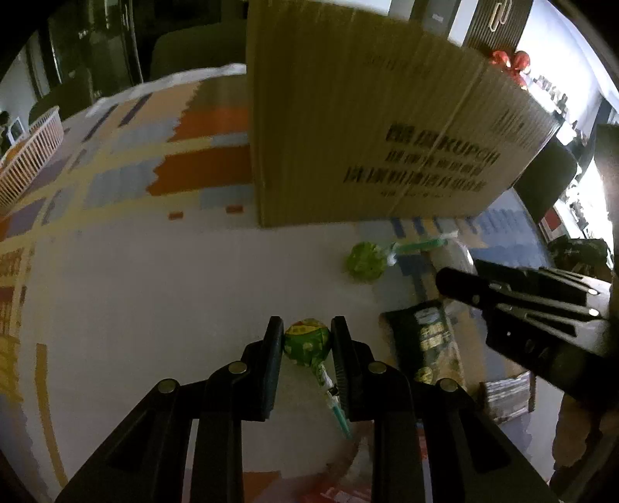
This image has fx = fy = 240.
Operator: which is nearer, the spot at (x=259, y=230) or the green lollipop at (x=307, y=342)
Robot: green lollipop at (x=307, y=342)
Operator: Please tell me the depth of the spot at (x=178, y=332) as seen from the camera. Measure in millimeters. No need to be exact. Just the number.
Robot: 125
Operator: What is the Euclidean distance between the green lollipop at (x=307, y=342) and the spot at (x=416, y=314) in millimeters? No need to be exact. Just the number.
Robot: 75
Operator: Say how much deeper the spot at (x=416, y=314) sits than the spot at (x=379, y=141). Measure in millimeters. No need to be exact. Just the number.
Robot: 30
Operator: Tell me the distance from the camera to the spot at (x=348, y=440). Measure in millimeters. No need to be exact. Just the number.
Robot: 106
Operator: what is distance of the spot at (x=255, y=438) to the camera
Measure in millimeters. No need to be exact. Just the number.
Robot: 103
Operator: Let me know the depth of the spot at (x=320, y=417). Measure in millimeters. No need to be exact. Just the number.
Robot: 113
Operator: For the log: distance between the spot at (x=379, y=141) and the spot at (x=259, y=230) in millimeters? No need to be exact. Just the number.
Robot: 98
